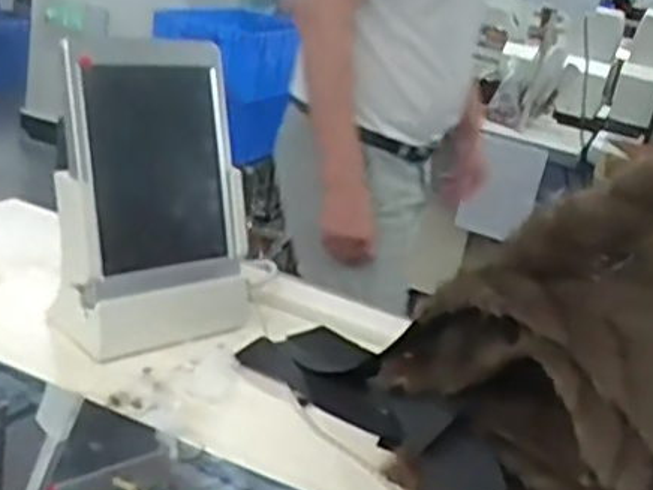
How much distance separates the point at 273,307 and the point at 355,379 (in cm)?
16.3

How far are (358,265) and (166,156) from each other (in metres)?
0.67

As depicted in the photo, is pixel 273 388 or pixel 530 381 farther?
pixel 273 388

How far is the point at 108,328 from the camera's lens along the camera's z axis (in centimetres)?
67.2

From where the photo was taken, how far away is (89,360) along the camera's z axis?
2.206ft

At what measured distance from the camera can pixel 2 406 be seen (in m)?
0.57

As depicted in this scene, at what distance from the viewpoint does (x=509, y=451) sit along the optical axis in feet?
1.83

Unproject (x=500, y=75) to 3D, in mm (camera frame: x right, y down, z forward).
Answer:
(553, -537, 2688)

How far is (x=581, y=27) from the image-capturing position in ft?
8.08

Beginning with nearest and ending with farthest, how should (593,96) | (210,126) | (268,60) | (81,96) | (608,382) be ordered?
(608,382)
(81,96)
(210,126)
(268,60)
(593,96)

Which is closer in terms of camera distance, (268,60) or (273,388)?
(273,388)

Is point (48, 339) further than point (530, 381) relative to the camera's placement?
Yes

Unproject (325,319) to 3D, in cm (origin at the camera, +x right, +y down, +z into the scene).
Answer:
(-0.1, 7.3, 83.6)

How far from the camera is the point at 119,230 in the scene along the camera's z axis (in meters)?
0.67

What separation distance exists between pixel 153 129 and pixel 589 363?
385mm

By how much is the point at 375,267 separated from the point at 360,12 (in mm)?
401

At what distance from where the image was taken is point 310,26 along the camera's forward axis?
4.205 ft

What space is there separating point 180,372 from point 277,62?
190.8cm

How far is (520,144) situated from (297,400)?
1.78 meters

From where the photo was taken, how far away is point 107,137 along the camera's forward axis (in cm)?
65.5

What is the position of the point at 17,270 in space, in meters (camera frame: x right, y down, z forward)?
(-0.283, 0.023, 0.786)

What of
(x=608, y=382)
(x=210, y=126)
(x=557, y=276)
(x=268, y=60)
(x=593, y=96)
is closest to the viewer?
(x=608, y=382)

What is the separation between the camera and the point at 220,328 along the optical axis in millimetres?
760
